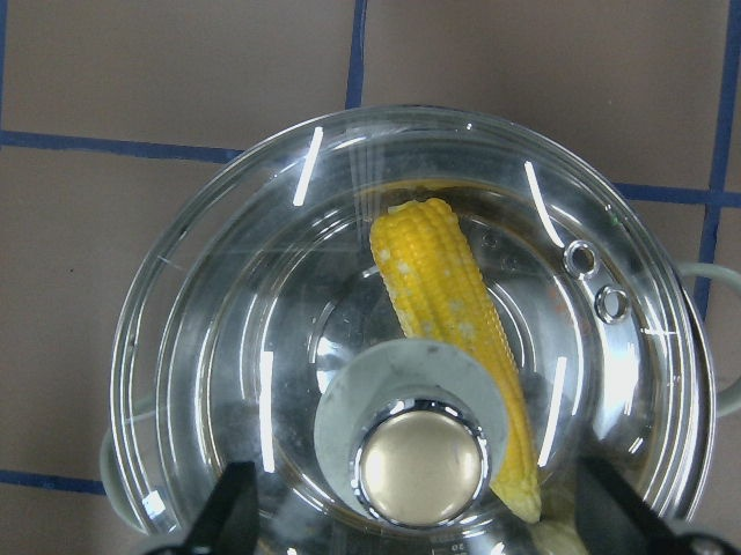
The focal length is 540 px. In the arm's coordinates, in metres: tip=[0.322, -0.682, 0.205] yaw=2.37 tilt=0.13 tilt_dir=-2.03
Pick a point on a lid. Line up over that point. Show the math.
Lid: pixel (204, 347)
Where the gripper would land: (411, 464)
Offset right in the image ≈ -0.090 m
Offset up in the image ≈ 0.030 m
Image right, in the arm's axes = (cos(yaw), sin(yaw)) = (cos(2.37), sin(2.37)) = (-0.717, 0.697)
Image up, in the arm's axes = (-sin(yaw), cos(yaw)) = (-0.697, -0.717)
Move = offset right * image right + offset up * image up = -0.090 * (-0.717, 0.697) + 0.030 * (-0.697, -0.717) = (0.044, -0.084) m
Target = tip + move = (0.322, -0.682) + (0.044, -0.084) = (0.366, -0.766) m
Length of the move = sqrt(0.044^2 + (-0.084)^2) = 0.095 m
Lined up to begin with (within 0.02 m)? 0.095 >= 0.02, so no
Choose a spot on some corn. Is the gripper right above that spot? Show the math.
Corn: pixel (423, 254)
Where the gripper would land: (411, 464)
Offset right in the image ≈ 0.010 m
Offset up in the image ≈ 0.070 m
Image right, in the arm's axes = (cos(yaw), sin(yaw)) = (cos(2.37), sin(2.37)) = (-0.717, 0.697)
Image up, in the arm's axes = (-sin(yaw), cos(yaw)) = (-0.697, -0.717)
Move = offset right * image right + offset up * image up = 0.010 * (-0.717, 0.697) + 0.070 * (-0.697, -0.717) = (-0.056, -0.043) m
Target = tip + move = (0.322, -0.682) + (-0.056, -0.043) = (0.266, -0.725) m
Length of the move = sqrt((-0.056)^2 + (-0.043)^2) = 0.071 m
Lined up (within 0.02 m)? 0.071 >= 0.02, so no
